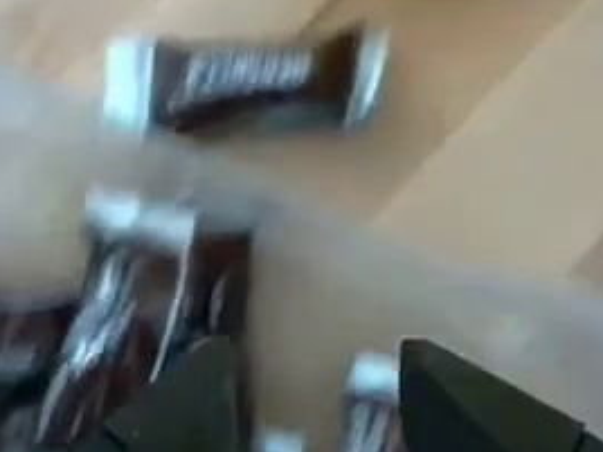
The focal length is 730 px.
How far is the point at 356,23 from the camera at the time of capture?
199 millimetres

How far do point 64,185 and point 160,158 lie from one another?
3.0 cm

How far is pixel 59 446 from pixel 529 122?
14.2 cm

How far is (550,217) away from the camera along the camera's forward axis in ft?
0.60

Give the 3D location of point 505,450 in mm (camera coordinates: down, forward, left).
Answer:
(22, 72, -20)

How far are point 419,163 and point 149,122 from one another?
0.246ft

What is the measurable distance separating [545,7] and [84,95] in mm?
127

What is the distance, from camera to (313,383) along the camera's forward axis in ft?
0.61

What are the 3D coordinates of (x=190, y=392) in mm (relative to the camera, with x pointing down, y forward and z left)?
(19, 84, 13)

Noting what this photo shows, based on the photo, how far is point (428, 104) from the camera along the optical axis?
0.19 meters

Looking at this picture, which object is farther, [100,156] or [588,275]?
[100,156]

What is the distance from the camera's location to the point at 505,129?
189 mm

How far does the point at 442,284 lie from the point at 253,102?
0.07 metres

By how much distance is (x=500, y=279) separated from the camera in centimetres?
18.4

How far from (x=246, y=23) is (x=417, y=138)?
5.7 centimetres

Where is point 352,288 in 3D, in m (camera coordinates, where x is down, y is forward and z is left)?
(0.016, 0.188, -0.013)

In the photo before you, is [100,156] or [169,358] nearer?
[169,358]

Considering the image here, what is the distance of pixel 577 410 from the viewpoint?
0.18 metres

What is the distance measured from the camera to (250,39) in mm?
202

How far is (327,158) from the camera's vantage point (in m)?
0.19
